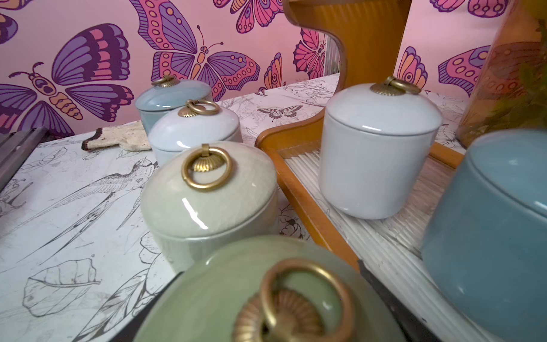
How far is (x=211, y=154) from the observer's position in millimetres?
108

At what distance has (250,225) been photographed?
0.312ft

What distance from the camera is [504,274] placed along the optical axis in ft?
0.301

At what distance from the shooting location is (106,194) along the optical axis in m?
0.231

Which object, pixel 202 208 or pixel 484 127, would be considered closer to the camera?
pixel 202 208

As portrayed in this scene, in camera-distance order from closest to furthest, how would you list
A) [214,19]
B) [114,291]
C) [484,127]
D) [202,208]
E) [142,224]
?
1. [202,208]
2. [114,291]
3. [142,224]
4. [484,127]
5. [214,19]

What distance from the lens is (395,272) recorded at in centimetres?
14.5

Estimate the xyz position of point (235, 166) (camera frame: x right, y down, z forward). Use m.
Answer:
(-0.019, -0.002, 0.103)

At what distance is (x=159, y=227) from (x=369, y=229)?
0.157 meters

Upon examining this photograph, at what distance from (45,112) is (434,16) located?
79.8 cm

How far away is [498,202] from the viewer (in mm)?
86

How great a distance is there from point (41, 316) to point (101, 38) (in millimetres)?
435

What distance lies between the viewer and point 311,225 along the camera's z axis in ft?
0.525

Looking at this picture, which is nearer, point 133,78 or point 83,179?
point 83,179

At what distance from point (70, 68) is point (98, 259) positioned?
0.398 meters

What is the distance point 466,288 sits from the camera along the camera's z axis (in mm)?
108

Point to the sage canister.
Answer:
(208, 290)

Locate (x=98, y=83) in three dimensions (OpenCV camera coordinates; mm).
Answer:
(-353, -165, 403)
